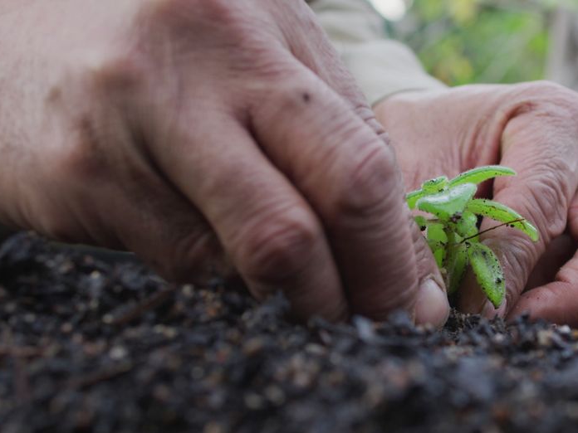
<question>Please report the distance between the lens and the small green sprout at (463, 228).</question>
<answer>Around 29.1cm.</answer>
